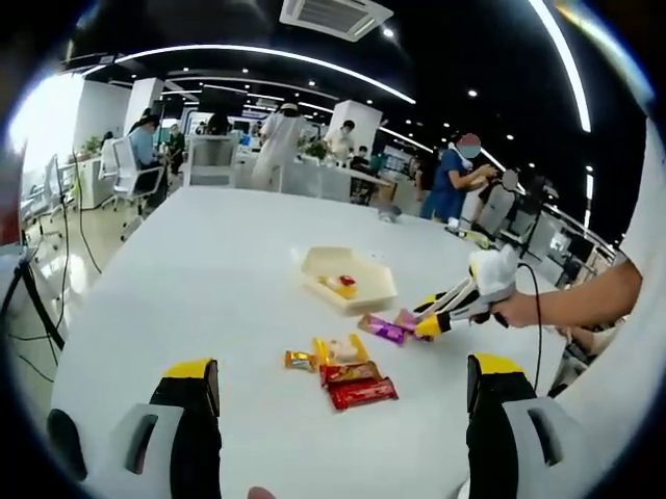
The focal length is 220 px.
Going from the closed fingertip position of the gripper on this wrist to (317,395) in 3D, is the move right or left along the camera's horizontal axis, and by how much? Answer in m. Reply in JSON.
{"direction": "left", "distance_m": 0.023}

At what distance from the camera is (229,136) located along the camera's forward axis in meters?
1.494

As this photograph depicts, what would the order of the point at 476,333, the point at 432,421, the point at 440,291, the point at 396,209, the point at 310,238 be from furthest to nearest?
the point at 396,209, the point at 310,238, the point at 440,291, the point at 476,333, the point at 432,421

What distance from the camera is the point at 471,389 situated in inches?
3.05

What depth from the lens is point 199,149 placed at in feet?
4.669

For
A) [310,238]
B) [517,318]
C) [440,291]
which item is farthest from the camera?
[310,238]

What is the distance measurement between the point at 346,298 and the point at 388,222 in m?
0.711

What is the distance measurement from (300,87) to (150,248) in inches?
237.15

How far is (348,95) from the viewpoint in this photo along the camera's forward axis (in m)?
4.546

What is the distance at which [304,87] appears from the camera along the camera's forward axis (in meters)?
4.405

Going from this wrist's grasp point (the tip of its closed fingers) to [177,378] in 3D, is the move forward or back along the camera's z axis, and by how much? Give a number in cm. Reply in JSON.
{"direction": "back", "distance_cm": 5.6}

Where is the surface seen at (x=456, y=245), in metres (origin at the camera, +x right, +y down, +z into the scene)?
(0.618, -0.060, 1.041)

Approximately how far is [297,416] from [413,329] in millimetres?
251

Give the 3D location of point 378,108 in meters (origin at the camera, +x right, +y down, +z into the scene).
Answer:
(1.073, -4.013, 4.906)

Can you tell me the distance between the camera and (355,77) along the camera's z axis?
11.735 feet

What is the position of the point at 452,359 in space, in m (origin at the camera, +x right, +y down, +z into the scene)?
(0.207, 0.186, 0.333)

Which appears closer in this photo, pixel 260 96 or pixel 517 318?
pixel 517 318

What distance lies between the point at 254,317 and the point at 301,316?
77 mm

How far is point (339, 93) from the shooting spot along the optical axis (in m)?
4.512

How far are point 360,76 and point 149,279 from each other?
436.8 cm

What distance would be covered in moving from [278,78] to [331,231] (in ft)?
18.447

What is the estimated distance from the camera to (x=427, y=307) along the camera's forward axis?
374 millimetres

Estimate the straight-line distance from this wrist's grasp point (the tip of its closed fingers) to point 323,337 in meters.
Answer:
0.213

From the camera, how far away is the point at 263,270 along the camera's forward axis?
0.433 metres

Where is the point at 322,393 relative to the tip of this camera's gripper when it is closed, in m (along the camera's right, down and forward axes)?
(-0.018, 0.118, 0.111)

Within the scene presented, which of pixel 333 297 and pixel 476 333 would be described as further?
pixel 476 333

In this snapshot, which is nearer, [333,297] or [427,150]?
[333,297]
